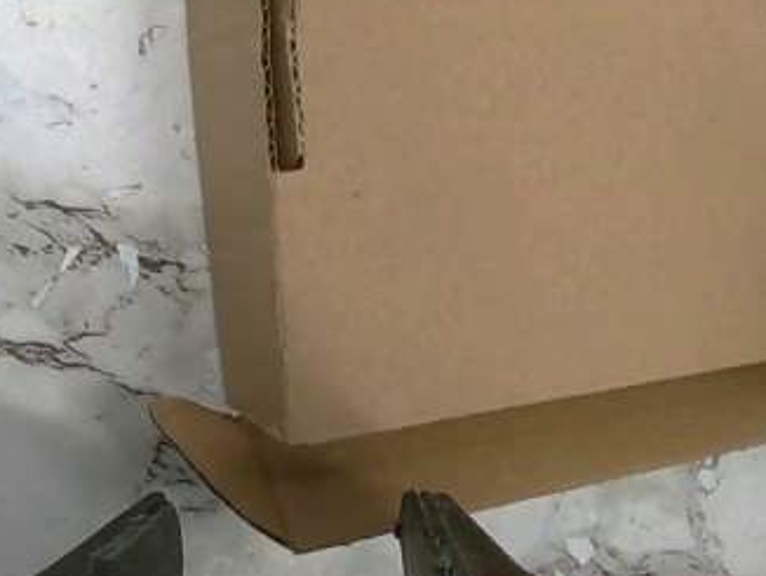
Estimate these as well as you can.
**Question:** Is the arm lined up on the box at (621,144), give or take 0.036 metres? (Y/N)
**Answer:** N.

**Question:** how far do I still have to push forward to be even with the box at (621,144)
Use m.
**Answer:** 0.046

